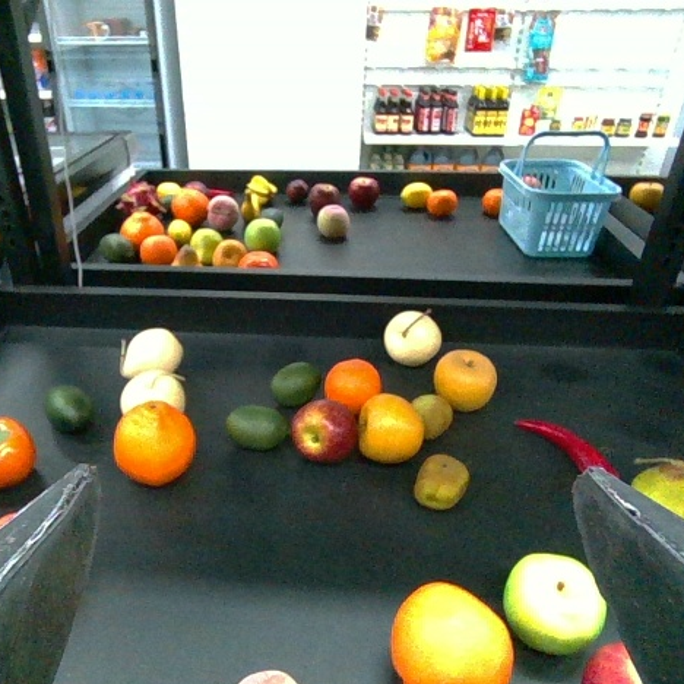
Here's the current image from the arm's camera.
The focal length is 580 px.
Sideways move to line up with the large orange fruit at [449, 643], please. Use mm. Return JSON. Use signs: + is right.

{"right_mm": 119}

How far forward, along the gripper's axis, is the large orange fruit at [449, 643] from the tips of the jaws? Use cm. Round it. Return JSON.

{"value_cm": 20}

